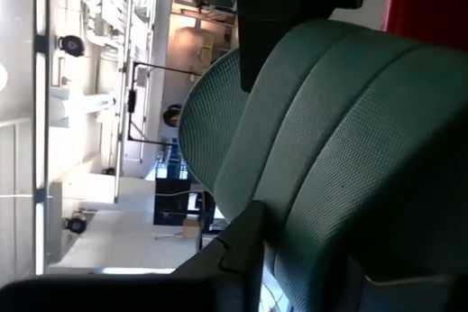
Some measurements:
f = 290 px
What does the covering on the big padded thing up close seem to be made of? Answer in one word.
Fabric
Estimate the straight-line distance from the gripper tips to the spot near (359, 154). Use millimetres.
42 millimetres
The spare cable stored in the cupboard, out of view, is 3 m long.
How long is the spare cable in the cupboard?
3 m
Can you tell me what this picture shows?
A sideways view of a bright indoor room, with a dark green padded seat or cushion up close and various equipment in the background.
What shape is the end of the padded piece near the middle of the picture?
Rounded
